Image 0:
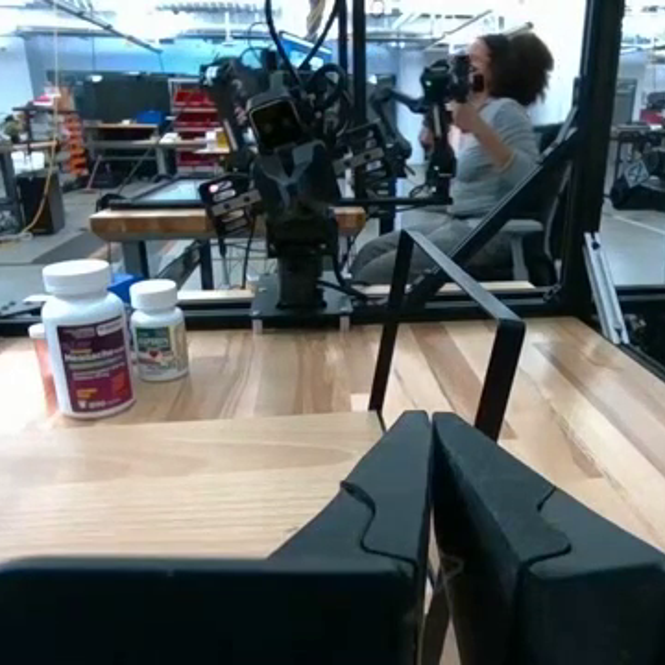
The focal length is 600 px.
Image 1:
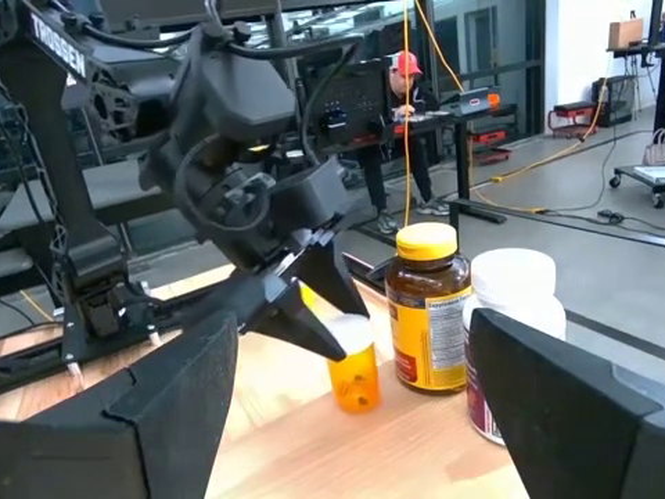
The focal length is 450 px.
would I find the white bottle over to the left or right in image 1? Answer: right
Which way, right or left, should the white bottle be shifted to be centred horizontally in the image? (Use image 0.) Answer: right
